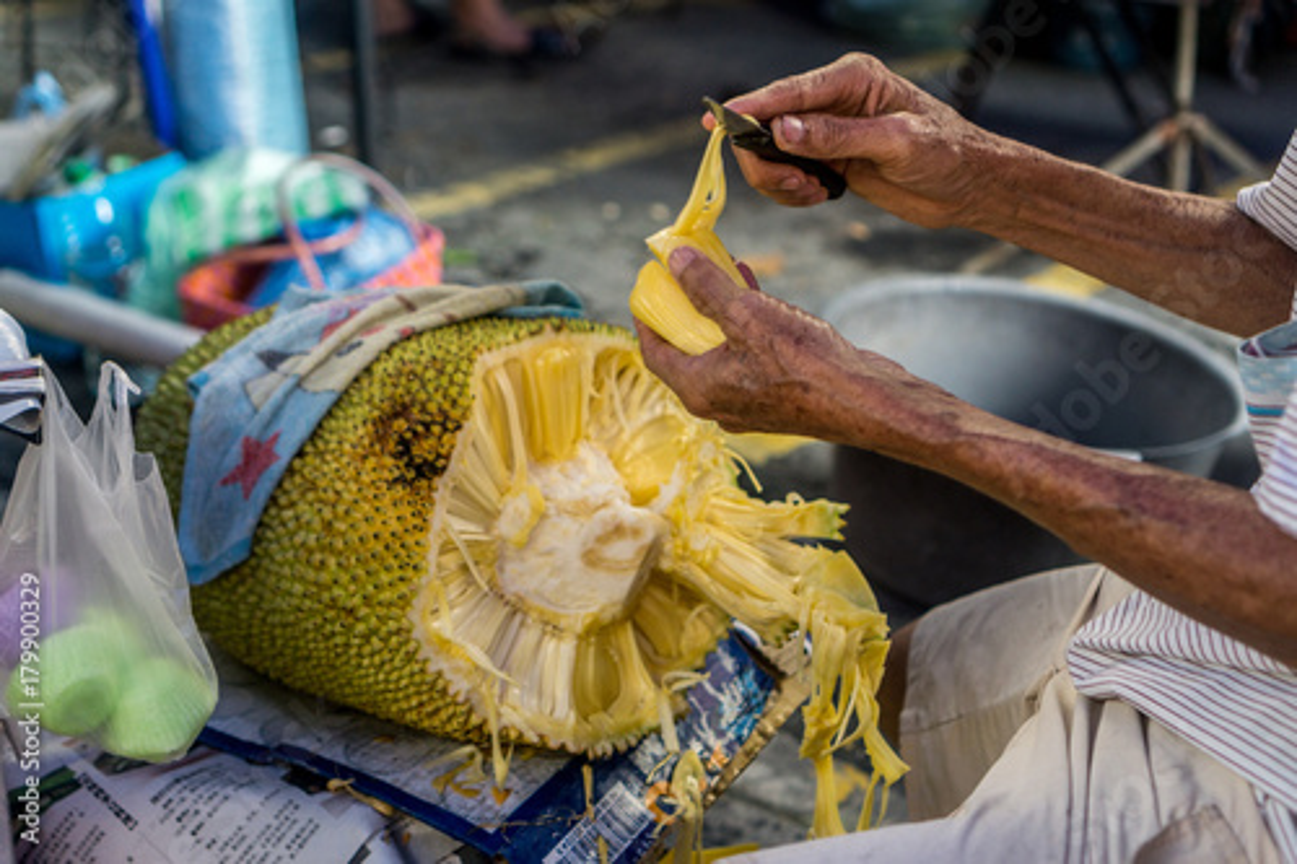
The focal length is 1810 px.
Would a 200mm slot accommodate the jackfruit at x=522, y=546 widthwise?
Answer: no
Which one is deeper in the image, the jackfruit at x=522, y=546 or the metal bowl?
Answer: metal bowl
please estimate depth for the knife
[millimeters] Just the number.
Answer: 1119
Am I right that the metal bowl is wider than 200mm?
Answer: yes
